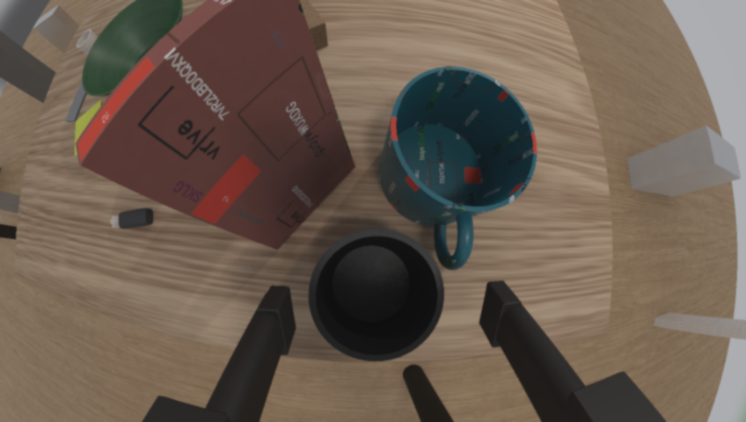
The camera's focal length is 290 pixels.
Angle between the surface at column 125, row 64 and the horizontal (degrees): 48
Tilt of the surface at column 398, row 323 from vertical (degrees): 5
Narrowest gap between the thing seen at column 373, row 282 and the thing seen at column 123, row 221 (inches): 7.1
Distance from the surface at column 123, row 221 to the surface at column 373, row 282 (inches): 9.9
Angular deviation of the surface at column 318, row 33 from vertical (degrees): 0
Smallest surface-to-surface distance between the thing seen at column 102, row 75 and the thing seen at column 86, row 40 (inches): 4.2
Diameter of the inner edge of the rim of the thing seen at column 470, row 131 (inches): 3.5
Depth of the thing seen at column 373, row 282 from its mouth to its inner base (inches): 2.7
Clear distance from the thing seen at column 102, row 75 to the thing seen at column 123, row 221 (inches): 4.8
